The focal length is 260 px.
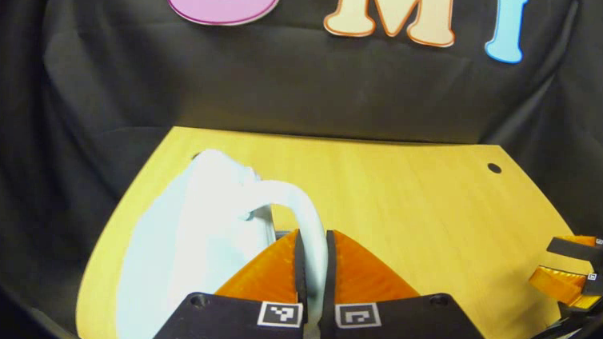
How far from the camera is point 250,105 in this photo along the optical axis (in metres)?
0.619

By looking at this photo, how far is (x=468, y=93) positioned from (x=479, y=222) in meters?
0.410

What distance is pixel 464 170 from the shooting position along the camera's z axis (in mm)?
642

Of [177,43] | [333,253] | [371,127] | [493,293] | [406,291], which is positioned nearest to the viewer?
[406,291]

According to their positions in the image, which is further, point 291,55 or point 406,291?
point 291,55

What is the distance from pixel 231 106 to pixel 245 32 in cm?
22.4

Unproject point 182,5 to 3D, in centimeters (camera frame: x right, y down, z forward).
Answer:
(-27.6, -39.2, 40.8)

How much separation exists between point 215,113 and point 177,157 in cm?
16.7

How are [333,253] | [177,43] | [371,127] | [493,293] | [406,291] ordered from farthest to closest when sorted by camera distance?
[371,127], [177,43], [493,293], [333,253], [406,291]

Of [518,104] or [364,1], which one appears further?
[518,104]

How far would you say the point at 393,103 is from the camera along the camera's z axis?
0.611 meters

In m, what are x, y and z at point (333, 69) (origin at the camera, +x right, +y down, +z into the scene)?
(0.073, -0.260, 0.540)

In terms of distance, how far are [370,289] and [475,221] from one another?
0.566m

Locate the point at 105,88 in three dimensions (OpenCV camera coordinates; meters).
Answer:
(-0.582, -0.232, 0.549)

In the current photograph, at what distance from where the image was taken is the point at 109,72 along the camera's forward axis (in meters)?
0.519

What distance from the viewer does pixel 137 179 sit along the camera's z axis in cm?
51.6

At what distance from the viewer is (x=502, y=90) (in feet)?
1.912

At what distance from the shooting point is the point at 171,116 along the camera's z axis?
653mm

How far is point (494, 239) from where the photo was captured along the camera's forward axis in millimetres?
449

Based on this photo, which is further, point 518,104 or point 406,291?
point 518,104

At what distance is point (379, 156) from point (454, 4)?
1.619 feet

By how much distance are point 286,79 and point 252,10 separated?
0.201 metres

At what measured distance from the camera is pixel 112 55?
1.593 ft
